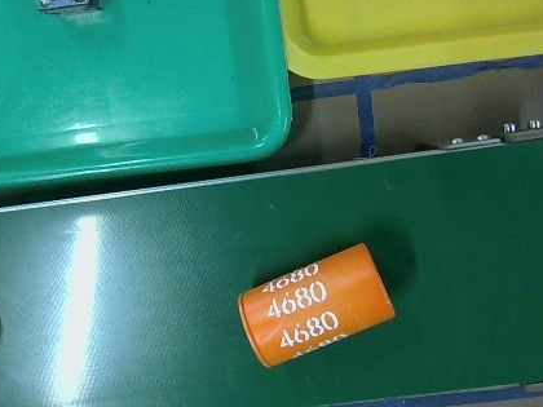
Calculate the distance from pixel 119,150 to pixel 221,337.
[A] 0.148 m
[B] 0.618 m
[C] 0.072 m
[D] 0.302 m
[A] 0.148 m
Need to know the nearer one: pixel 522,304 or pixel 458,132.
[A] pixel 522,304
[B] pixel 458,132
[A] pixel 522,304
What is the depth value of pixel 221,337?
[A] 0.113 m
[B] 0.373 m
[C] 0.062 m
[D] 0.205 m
[B] 0.373 m
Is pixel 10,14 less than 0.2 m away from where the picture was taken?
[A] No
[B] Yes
[A] No
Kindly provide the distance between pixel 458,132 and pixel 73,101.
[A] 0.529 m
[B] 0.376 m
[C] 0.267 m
[C] 0.267 m
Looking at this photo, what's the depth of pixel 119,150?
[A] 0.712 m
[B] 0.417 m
[B] 0.417 m
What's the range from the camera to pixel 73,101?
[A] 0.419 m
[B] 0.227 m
[A] 0.419 m
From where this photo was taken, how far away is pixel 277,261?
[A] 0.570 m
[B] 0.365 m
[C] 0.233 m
[B] 0.365 m
